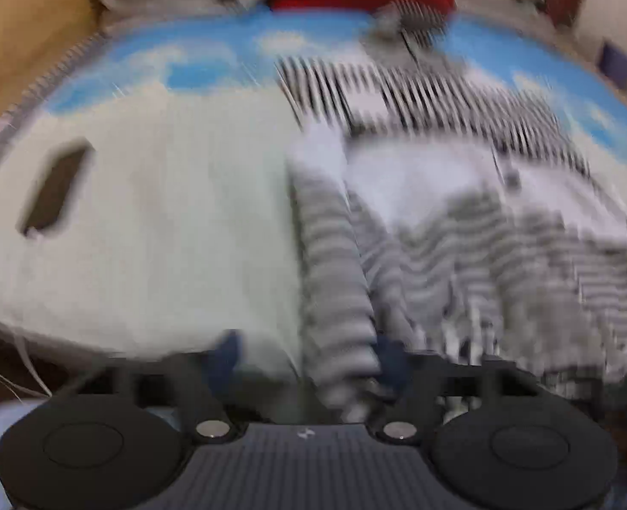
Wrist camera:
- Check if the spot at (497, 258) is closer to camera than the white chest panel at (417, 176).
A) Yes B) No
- A) Yes
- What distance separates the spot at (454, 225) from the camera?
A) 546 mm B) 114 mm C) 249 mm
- C) 249 mm
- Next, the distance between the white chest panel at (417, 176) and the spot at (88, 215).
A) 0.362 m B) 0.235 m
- A) 0.362 m
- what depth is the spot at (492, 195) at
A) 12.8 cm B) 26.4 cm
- B) 26.4 cm
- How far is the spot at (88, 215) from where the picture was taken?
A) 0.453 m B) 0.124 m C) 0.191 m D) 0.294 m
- D) 0.294 m
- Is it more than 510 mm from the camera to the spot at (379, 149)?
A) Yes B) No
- B) No
